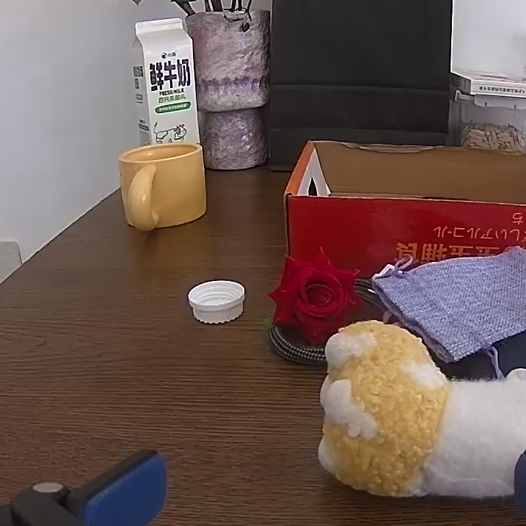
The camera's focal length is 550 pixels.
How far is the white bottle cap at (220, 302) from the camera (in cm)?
39.6
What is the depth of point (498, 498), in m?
0.245
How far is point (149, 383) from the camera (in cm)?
32.4
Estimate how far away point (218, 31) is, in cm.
67.0
